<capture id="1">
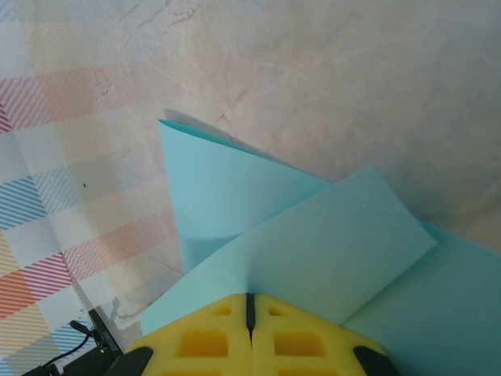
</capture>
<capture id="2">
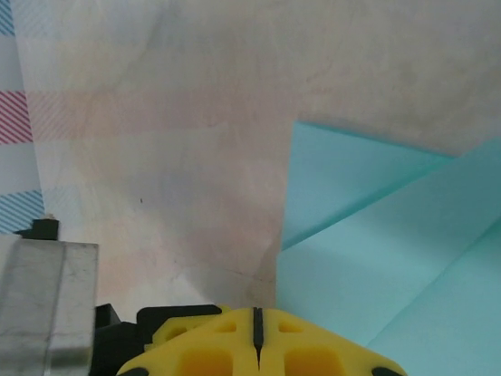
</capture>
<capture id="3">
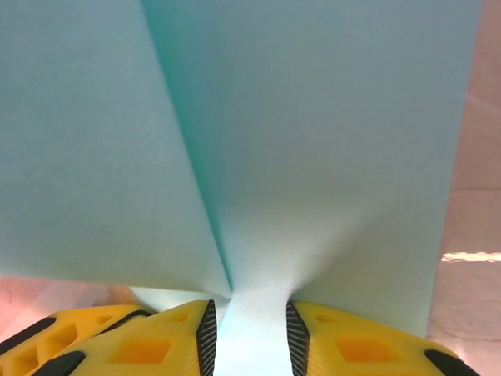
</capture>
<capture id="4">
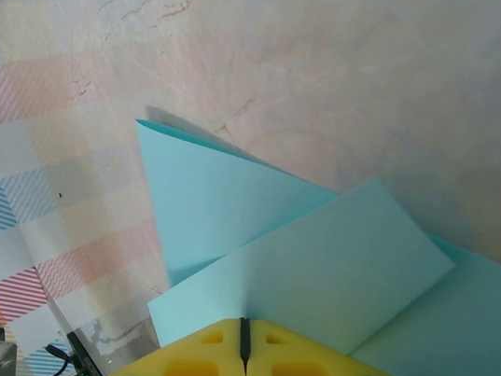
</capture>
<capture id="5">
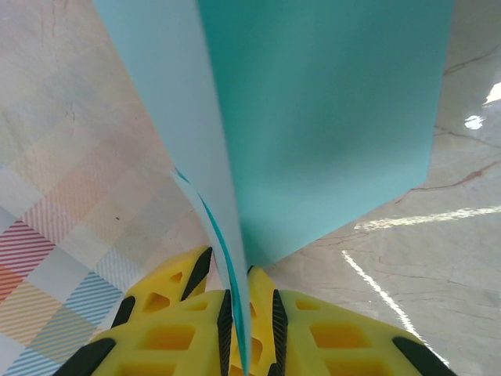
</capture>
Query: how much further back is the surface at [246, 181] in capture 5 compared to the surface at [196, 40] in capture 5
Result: ~3.3 cm
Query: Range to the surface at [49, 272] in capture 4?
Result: ~46.5 cm
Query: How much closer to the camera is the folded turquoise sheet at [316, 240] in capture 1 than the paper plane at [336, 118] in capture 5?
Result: 2.0 cm
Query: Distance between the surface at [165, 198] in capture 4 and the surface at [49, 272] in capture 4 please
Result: ~44.7 cm
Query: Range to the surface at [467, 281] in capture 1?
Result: ~4.6 cm
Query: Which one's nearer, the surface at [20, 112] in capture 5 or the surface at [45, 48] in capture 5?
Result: the surface at [45, 48] in capture 5
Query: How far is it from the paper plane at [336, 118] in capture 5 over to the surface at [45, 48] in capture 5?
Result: ~12.4 cm
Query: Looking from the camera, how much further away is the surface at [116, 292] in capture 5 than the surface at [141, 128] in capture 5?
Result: ~53.7 cm
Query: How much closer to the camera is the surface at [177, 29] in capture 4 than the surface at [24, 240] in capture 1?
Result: 54.0 cm
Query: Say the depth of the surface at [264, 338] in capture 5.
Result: ~12.5 cm
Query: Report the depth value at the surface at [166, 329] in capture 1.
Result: ~6.9 cm
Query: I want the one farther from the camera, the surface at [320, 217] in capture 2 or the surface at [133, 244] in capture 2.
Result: the surface at [133, 244] in capture 2
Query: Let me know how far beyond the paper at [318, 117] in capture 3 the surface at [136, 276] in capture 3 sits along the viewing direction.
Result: ~5.7 cm
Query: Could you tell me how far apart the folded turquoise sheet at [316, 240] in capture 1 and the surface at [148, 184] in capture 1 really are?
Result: ~8.6 cm
